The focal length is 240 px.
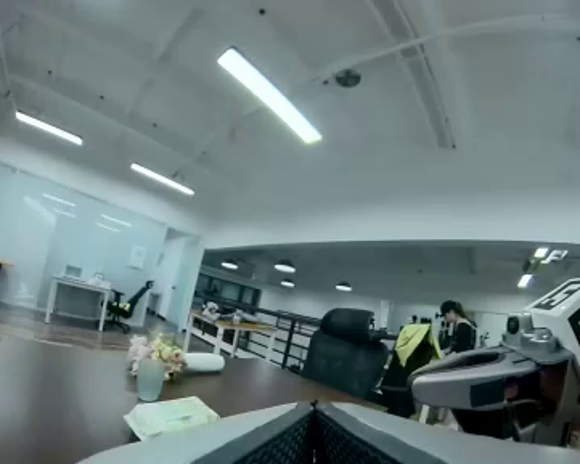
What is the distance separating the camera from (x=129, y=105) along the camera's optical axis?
374.8 cm

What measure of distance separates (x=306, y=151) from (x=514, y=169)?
2.953m

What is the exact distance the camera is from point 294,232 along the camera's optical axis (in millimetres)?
3981

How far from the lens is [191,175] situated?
18.003 ft

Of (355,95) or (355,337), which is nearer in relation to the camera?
(355,337)

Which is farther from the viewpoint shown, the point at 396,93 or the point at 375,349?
the point at 396,93

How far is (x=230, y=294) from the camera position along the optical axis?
531.2 cm

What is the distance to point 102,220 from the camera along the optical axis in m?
4.436

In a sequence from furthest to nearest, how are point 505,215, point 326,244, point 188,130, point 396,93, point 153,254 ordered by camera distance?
point 153,254 → point 188,130 → point 326,244 → point 396,93 → point 505,215

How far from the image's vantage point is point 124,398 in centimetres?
45.5

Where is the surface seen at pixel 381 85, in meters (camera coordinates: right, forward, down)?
(1.016, 2.602, -1.729)

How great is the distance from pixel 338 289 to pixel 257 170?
2907mm

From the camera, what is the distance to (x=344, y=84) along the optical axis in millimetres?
1922

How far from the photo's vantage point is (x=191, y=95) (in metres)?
3.453

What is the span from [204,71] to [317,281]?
427.0 cm

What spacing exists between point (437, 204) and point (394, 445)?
3.089 metres

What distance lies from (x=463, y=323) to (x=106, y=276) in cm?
584.6

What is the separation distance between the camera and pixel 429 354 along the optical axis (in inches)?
69.12

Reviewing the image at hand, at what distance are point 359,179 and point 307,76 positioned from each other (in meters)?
1.549

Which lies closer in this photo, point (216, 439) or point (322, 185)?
point (216, 439)

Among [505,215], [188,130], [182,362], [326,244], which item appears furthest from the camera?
[188,130]

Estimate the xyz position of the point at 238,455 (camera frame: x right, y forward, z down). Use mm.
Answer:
(-17, 53, 66)

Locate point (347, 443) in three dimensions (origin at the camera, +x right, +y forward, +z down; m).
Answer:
(0.021, 0.068, 0.078)
